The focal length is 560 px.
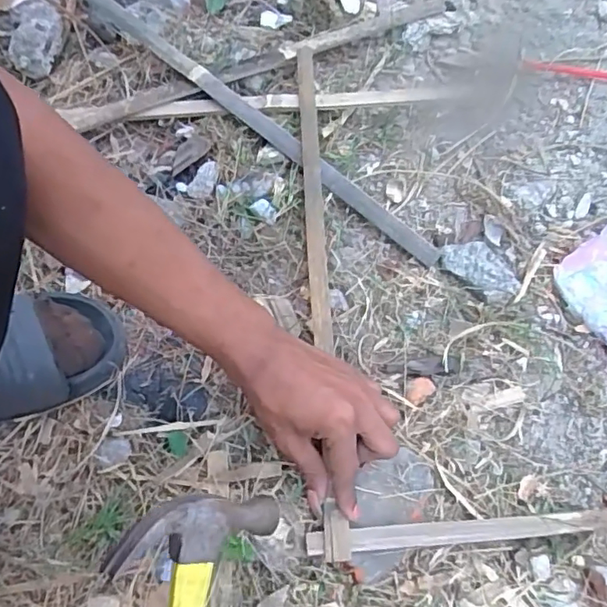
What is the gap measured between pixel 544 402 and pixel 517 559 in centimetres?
13.2

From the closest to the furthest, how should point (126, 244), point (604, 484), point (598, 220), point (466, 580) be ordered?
point (126, 244), point (466, 580), point (604, 484), point (598, 220)

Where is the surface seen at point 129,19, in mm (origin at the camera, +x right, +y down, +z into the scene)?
(-195, -318, 621)

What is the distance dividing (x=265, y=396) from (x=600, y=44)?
1.830 ft

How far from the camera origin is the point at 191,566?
309 mm

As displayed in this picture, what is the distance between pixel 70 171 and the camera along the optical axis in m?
0.302

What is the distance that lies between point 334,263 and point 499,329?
0.527ft

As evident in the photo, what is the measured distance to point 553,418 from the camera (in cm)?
47.4

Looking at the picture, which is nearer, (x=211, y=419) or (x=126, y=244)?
(x=126, y=244)

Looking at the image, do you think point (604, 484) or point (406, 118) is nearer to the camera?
point (604, 484)

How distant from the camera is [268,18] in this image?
63.8 centimetres

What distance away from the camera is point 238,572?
1.360ft

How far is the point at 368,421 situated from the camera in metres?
0.401

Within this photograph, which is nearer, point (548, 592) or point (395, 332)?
point (548, 592)

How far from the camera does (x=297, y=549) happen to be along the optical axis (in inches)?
16.26

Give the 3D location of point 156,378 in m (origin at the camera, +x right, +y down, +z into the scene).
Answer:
(-0.129, 0.066, 0.488)

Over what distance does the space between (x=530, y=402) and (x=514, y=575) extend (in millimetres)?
139

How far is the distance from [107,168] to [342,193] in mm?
272

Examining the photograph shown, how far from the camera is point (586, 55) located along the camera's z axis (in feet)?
2.031

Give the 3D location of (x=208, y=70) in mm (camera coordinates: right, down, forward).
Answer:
(-101, -248, 591)

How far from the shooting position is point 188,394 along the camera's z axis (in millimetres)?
479

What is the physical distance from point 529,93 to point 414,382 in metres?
0.353

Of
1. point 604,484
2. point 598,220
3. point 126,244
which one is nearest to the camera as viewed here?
point 126,244
